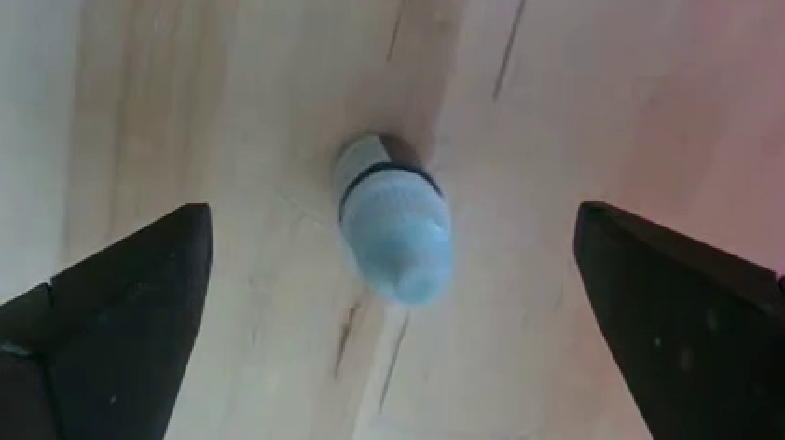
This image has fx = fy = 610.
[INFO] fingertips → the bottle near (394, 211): 1.6 centimeters
